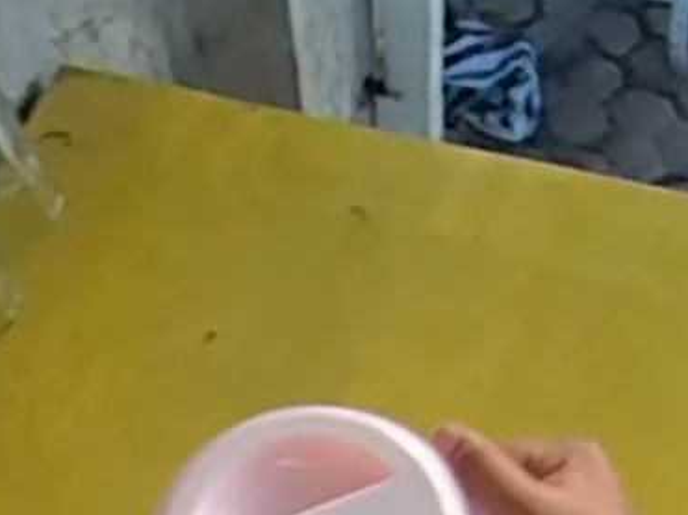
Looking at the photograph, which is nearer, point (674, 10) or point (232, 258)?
point (232, 258)

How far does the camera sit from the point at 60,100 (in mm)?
981

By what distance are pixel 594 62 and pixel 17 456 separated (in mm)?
1566

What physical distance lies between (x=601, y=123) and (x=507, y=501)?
1.627m

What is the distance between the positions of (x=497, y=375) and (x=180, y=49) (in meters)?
0.596

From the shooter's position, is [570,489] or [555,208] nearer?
[570,489]

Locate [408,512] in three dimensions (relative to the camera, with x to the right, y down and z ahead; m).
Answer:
(0.025, 0.099, 0.486)

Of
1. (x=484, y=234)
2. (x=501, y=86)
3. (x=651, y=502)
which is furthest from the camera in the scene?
(x=501, y=86)

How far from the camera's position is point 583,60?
216.2 centimetres

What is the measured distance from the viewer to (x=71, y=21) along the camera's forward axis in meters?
1.046

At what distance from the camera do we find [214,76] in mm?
1338

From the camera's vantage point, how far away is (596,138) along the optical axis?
204.8 centimetres

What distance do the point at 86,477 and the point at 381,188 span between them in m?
0.286

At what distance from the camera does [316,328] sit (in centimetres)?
82.2

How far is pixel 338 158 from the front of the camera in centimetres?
90.8

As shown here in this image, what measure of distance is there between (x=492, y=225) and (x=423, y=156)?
90 mm

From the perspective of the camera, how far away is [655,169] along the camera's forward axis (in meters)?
2.052

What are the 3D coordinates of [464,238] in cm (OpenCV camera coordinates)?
(8.1, -1.3, 84.7)

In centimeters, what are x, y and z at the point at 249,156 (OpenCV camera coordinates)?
(-6.8, -7.3, 91.5)

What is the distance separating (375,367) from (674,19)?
1.354 metres

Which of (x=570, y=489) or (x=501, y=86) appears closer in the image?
(x=570, y=489)

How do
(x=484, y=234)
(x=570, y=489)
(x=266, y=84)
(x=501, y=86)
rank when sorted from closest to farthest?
1. (x=570, y=489)
2. (x=484, y=234)
3. (x=266, y=84)
4. (x=501, y=86)

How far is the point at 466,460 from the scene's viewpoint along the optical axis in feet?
1.646
